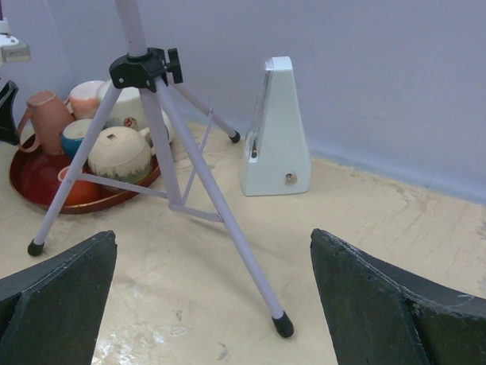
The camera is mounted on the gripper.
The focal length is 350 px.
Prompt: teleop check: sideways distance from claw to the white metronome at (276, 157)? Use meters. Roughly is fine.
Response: About 0.09 m to the right, I think.

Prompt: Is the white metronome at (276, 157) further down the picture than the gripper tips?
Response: No.

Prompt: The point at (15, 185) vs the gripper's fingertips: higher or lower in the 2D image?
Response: The point at (15, 185) is higher in the 2D image.

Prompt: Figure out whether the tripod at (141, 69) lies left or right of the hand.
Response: I'm going with left.

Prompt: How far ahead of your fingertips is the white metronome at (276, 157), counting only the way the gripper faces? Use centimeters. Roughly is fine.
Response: 30 cm more.

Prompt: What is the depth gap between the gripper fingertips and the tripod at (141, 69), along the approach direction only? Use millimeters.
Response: Estimated 233 mm.

